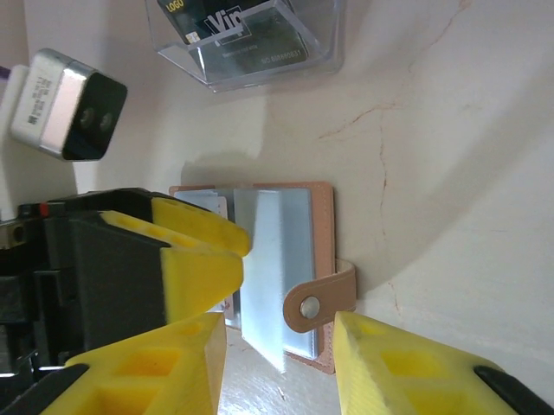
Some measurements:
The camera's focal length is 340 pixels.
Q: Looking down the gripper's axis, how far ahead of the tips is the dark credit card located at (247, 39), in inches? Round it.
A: 5 inches
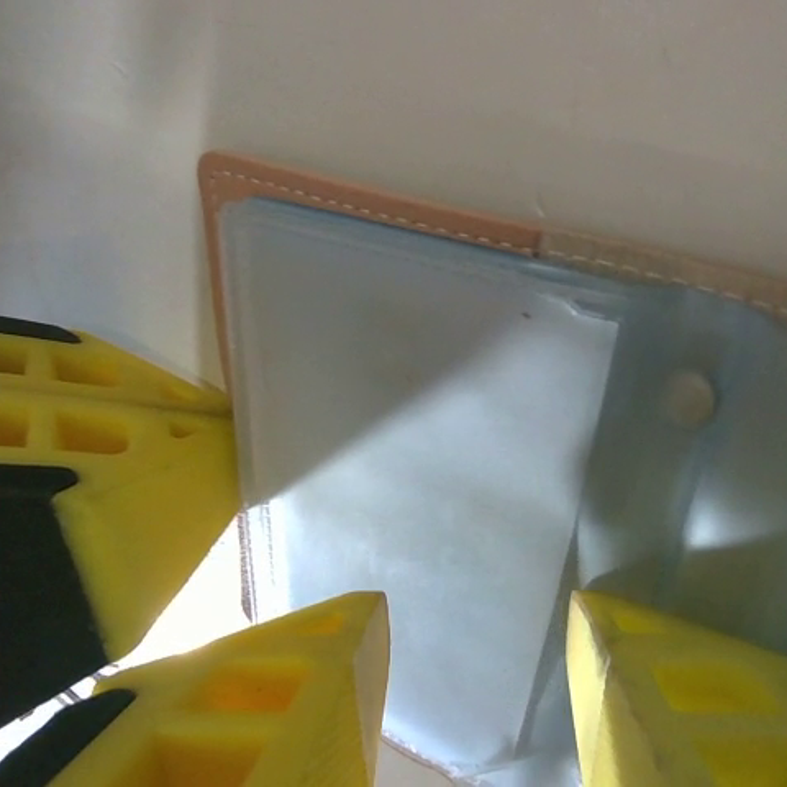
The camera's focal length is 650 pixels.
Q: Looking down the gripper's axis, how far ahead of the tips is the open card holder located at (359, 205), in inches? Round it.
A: 1 inch
